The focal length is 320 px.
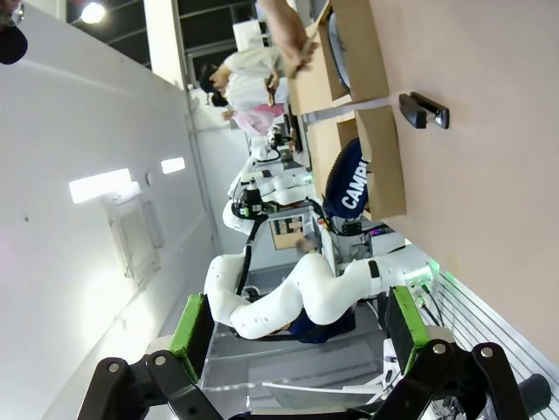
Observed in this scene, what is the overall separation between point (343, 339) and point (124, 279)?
2.743 meters

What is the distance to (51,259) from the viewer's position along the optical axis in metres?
1.714

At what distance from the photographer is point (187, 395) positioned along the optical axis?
0.081 m

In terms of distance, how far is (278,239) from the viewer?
3346 mm

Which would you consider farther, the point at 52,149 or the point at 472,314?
the point at 52,149

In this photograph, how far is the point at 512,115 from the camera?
283mm

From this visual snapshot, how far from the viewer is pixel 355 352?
3680mm

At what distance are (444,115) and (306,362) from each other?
3.818m

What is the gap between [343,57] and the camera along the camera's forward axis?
0.602 m

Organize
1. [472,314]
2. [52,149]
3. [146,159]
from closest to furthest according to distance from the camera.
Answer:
1. [472,314]
2. [52,149]
3. [146,159]

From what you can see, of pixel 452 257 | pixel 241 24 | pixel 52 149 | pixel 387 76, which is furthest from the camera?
pixel 241 24

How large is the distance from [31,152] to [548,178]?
238.5 centimetres

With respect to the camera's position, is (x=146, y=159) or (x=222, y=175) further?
(x=222, y=175)

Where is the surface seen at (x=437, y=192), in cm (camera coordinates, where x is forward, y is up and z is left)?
(51.6, 4.1, -27.7)

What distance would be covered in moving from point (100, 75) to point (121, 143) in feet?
2.530

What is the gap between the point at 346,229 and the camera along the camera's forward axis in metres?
2.352

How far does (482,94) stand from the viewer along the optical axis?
32.7cm

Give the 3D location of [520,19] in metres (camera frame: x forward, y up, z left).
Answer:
(0.214, 0.202, -0.247)

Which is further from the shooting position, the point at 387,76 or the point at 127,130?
the point at 127,130

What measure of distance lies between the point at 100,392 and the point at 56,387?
2103 millimetres

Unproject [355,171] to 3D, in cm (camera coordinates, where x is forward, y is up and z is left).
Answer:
(73.5, 10.6, -18.0)

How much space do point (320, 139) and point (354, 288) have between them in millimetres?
440

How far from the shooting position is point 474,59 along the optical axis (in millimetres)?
319
